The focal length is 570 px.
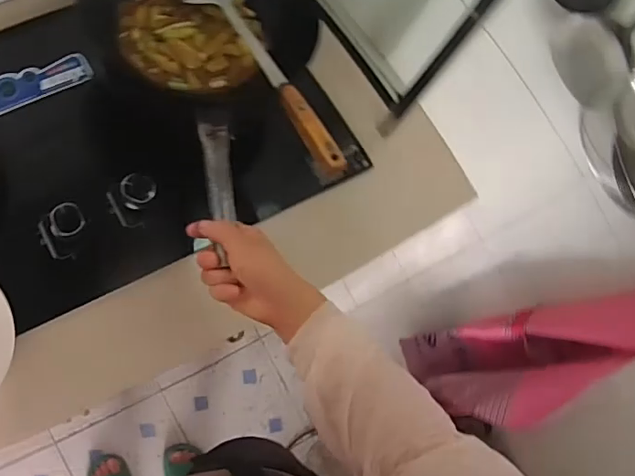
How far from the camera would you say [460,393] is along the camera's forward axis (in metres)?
0.909

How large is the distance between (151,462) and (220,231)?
982 millimetres

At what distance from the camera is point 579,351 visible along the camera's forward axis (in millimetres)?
747

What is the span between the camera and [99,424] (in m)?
1.234

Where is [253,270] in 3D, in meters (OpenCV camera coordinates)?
(-0.059, 0.029, 0.516)

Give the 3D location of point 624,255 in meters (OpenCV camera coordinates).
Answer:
(0.439, 0.013, 0.706)

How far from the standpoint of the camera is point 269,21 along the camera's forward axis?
151.6 cm

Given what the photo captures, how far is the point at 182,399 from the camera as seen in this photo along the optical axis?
4.094ft

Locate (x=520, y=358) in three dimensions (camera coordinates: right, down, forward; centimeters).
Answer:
(32.6, 17.3, 82.4)

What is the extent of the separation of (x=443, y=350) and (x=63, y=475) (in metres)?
0.935

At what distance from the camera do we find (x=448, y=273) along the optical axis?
100.6 centimetres

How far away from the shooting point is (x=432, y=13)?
2.566 ft

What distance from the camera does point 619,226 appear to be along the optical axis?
0.683 meters

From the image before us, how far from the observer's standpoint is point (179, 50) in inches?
26.16
